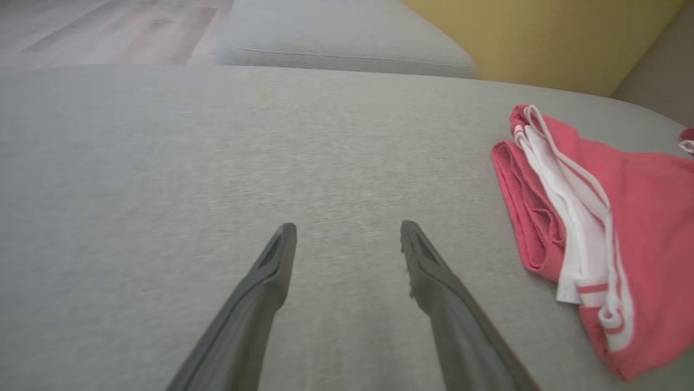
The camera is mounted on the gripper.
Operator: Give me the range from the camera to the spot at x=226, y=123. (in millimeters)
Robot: It's roughly 209 mm from the lens.
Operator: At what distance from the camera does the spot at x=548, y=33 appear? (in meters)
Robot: 0.484 m or so.
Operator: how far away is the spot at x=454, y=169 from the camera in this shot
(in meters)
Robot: That's 0.201 m.
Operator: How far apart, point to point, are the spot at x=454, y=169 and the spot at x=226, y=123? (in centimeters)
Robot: Straight line: 18.2 cm.
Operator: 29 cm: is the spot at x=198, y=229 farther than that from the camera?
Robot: Nope.
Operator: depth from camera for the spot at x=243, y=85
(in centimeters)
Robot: Depth: 26.4 cm.
